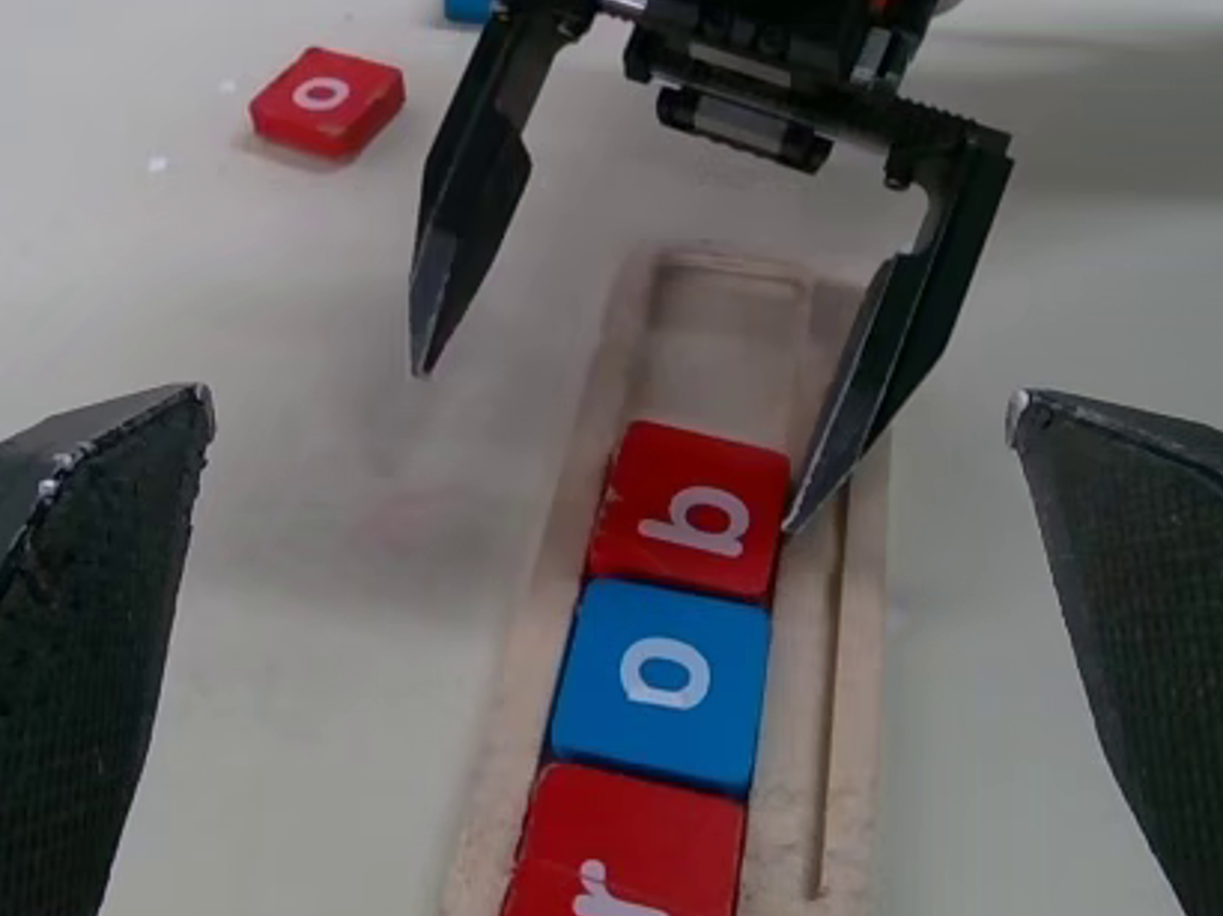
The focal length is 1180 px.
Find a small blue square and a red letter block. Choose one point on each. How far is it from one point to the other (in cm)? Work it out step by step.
Small blue square: pixel (660, 693), depth ≈ 18.5 cm
Red letter block: pixel (329, 102), depth ≈ 29.1 cm
Gap in the image plane ≈ 13.4 cm
Depth gap = 29.1 - 18.5 = 10.6 cm
Straight-line distance = √(gap in the image plane² + depth gap²) = √(13.4² + 10.6²) = 17.1 cm
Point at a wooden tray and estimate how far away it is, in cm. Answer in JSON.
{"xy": [720, 341], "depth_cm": 24.3}
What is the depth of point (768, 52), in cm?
19.3
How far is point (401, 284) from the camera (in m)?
0.26
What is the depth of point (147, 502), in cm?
8.7
